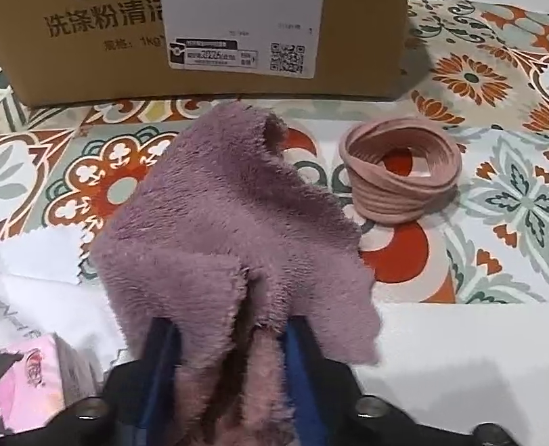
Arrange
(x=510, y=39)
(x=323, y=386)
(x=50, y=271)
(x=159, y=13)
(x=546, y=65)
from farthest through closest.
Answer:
(x=510, y=39)
(x=546, y=65)
(x=159, y=13)
(x=50, y=271)
(x=323, y=386)

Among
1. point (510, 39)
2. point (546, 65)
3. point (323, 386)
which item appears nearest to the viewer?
point (323, 386)

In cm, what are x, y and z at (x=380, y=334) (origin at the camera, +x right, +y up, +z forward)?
(3.5, -3.6, 13.0)

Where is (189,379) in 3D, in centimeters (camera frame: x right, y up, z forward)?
(-2.2, -4.1, 10.3)

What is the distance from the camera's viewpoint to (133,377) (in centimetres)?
8.9

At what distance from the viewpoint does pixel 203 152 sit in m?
0.143

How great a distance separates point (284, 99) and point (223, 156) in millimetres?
84

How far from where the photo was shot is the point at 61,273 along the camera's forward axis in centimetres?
14.9

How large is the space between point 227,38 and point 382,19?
0.072 meters

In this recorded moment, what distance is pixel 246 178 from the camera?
13.8 centimetres

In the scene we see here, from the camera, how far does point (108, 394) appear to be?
83 mm

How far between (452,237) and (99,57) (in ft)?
0.620

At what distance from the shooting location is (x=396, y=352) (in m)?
0.125

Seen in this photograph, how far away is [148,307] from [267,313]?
36 mm

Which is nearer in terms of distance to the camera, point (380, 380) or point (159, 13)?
point (380, 380)

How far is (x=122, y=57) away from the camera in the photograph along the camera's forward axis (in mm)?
193

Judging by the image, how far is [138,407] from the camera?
0.080 meters

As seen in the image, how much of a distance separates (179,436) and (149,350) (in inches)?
0.98

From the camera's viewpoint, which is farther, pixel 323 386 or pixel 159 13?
pixel 159 13

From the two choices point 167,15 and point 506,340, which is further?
point 167,15

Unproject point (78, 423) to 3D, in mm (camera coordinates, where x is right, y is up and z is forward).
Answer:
(-38, -40, 69)

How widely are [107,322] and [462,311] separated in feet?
0.405

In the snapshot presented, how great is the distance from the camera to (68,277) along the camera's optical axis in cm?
14.8
